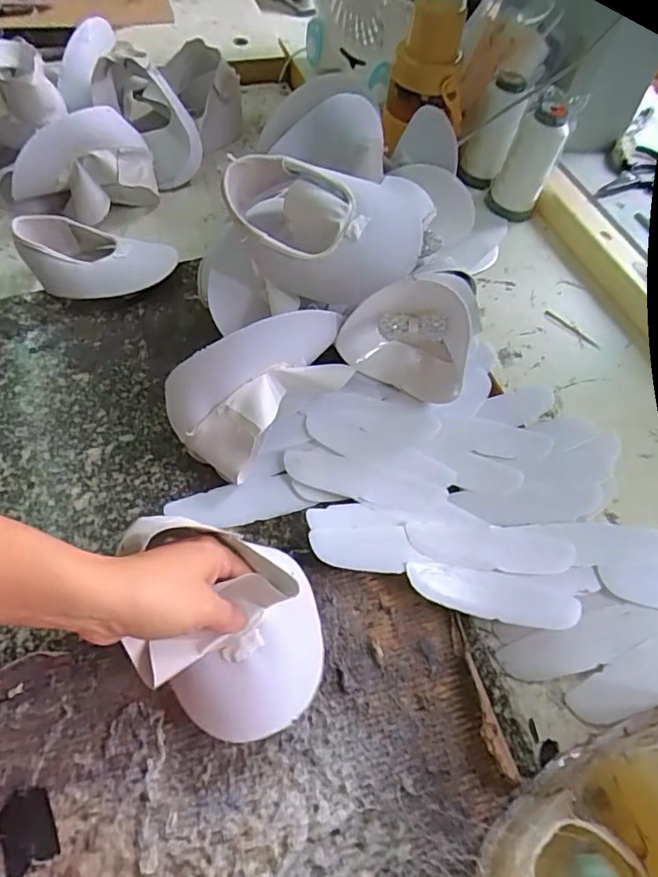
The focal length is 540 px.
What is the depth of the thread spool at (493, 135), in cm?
65.2
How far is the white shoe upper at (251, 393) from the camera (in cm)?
43.9
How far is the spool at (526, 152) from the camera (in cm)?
63.1
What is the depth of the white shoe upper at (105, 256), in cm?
55.9
